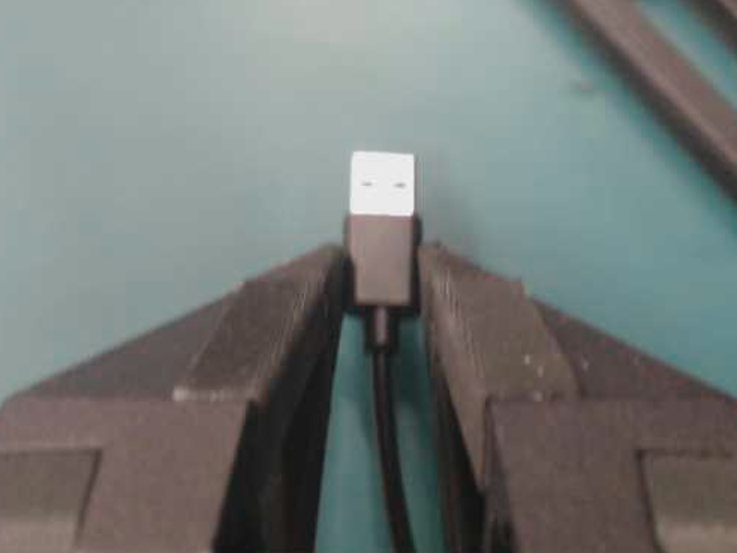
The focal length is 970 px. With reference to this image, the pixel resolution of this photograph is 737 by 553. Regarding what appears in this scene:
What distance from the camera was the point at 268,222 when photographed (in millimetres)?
184

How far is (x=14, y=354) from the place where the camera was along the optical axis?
6.93 inches

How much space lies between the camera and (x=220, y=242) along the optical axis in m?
0.183

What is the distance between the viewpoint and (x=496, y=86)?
0.193 meters

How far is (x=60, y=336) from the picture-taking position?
17.8 cm

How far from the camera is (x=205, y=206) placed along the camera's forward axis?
0.186 meters

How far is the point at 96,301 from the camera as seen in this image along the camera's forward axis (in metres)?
0.180
